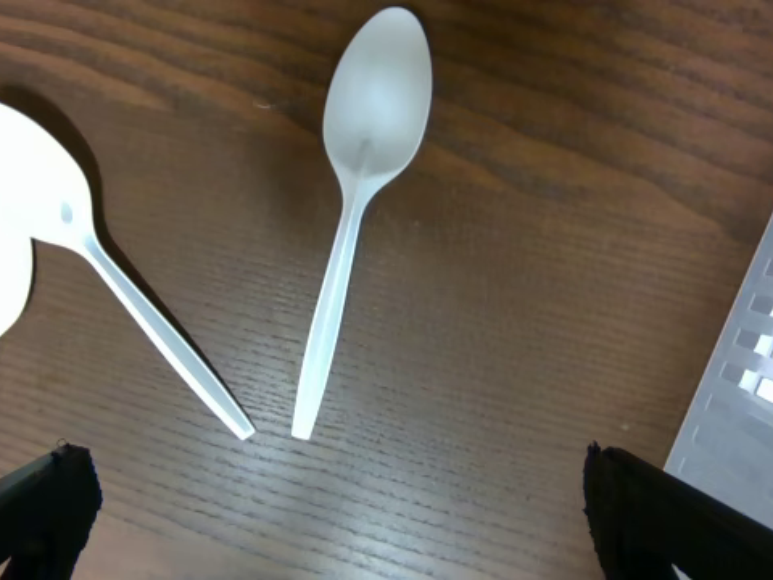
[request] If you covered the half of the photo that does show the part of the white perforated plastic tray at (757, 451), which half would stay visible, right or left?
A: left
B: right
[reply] A
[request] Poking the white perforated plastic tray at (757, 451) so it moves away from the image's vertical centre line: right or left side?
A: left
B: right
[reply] A
